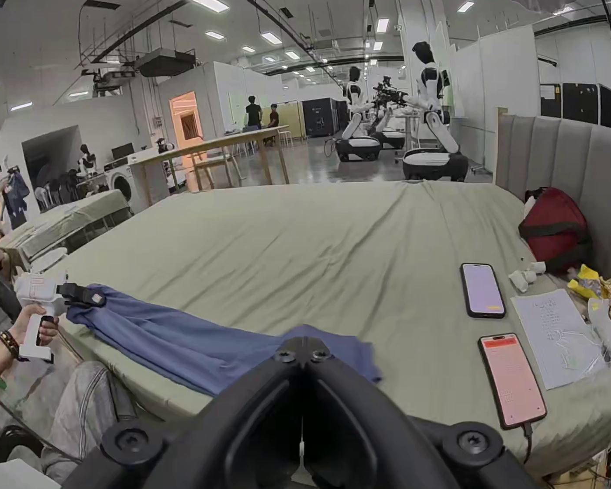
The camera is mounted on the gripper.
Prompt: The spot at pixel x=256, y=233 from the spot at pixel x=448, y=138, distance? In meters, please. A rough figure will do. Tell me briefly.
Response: From the spot at pixel x=256, y=233 to the spot at pixel x=448, y=138 it is 2.37 meters.

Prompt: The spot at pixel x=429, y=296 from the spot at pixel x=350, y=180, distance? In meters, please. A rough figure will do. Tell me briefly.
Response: From the spot at pixel x=429, y=296 to the spot at pixel x=350, y=180 it is 2.64 meters.

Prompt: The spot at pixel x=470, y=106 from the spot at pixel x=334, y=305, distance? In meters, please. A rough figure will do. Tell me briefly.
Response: From the spot at pixel x=470, y=106 to the spot at pixel x=334, y=305 it is 3.74 meters.

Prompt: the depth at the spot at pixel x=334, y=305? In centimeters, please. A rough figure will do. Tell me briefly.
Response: Seen from the camera, the spot at pixel x=334, y=305 lies at a depth of 47 centimeters.

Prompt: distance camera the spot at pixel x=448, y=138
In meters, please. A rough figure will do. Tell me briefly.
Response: From the lens, the spot at pixel x=448, y=138 is about 2.14 meters away.

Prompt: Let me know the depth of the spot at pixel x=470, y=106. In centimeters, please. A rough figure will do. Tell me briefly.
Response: Along the camera's viewing axis, the spot at pixel x=470, y=106 is 262 centimeters out.

